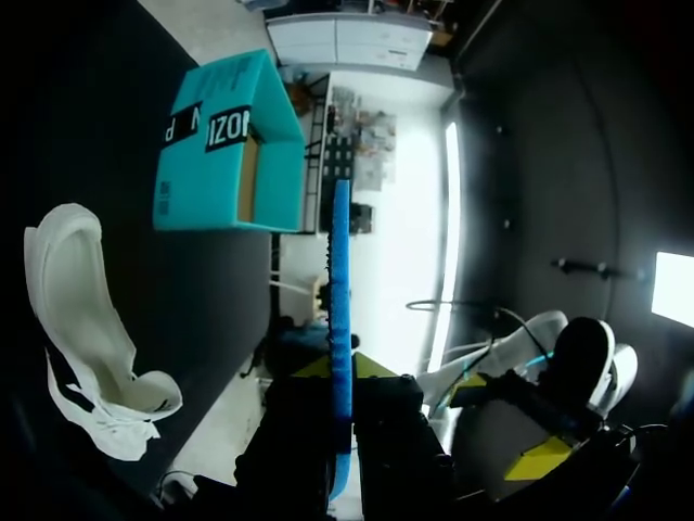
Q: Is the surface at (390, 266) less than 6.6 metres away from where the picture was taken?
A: yes
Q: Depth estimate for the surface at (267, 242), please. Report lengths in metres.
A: It's about 0.811 metres away.
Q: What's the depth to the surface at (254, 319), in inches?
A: It's roughly 28.2 inches from the lens.
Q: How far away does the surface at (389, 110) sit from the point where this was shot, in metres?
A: I'd say 2.965 metres.
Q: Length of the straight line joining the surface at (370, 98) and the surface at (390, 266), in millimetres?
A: Straight line: 2691 millimetres.
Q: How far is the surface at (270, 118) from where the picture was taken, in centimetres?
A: 44.8 centimetres, roughly.
